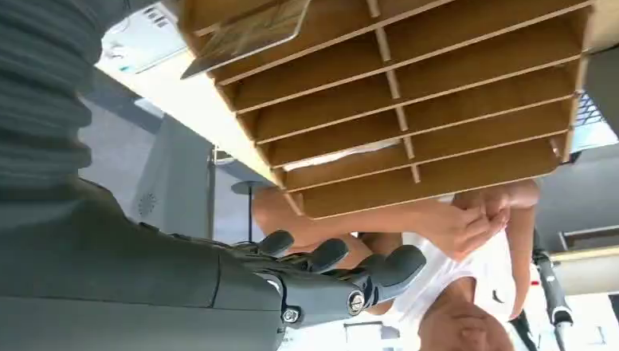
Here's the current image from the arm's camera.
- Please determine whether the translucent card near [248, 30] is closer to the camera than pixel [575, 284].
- Yep.
